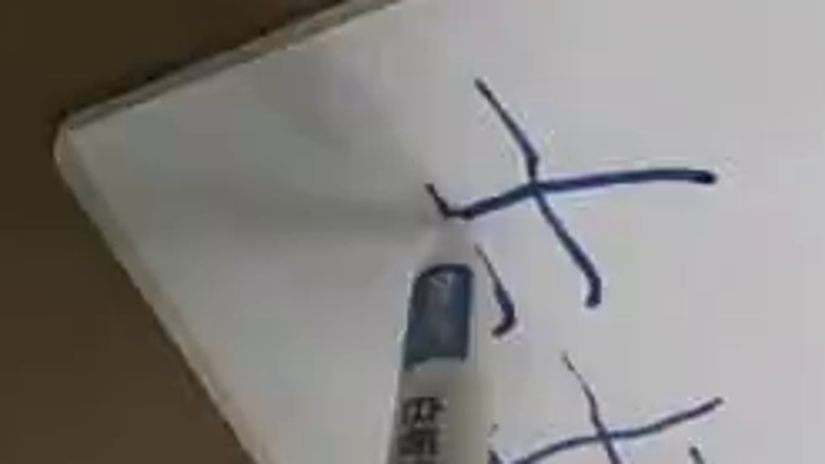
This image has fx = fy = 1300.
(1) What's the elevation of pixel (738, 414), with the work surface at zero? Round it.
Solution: 0 centimetres
